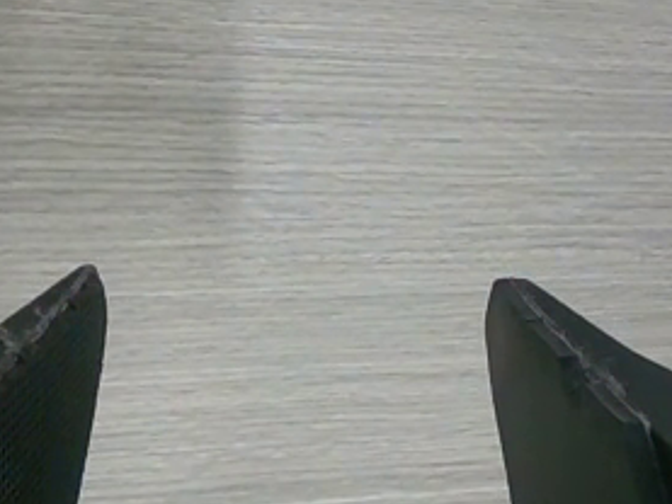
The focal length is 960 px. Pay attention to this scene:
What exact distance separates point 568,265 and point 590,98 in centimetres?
5.9

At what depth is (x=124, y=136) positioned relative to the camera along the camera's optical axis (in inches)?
11.30

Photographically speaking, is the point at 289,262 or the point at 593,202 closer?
the point at 289,262

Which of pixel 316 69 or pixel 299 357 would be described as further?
pixel 299 357

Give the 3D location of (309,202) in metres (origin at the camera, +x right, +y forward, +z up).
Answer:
(-0.009, 0.308, 0.016)

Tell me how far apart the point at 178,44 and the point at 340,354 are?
0.380 ft

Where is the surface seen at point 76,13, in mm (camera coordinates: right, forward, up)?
(-76, 275, 70)

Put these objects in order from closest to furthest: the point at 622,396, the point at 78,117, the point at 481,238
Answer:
1. the point at 622,396
2. the point at 78,117
3. the point at 481,238

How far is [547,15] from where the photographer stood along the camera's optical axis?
0.316 m

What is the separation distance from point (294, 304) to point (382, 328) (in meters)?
0.032

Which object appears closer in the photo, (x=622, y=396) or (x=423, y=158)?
(x=622, y=396)

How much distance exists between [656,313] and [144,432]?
0.619 ft

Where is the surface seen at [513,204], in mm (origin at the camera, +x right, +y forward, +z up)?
(61, 329, 17)

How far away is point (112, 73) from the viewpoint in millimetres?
282

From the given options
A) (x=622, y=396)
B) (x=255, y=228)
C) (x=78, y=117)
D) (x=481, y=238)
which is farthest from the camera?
(x=481, y=238)

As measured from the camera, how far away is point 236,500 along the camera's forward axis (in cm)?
32.6

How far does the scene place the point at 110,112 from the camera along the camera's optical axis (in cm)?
28.4

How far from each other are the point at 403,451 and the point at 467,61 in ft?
0.448

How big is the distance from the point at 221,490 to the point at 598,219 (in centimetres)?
16.0

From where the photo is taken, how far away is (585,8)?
1.047ft

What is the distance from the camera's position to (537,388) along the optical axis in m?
0.119

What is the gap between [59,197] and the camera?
11.26 inches

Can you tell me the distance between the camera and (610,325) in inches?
13.81
